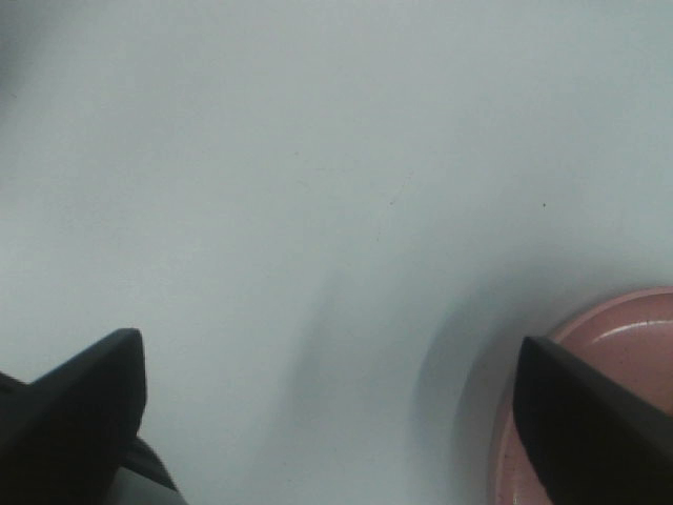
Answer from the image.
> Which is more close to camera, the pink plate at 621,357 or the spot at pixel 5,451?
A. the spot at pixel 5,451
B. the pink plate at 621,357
A.
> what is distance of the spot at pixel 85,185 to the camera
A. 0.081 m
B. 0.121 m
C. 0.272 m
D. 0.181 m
C.
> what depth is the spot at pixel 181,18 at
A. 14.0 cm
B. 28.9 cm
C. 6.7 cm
B.
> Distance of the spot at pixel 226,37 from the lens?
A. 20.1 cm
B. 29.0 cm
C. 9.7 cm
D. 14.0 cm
B.
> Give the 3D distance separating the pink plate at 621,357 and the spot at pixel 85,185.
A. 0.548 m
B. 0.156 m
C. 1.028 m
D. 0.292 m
D.
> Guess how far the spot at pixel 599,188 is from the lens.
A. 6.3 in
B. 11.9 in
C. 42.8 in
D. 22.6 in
B.
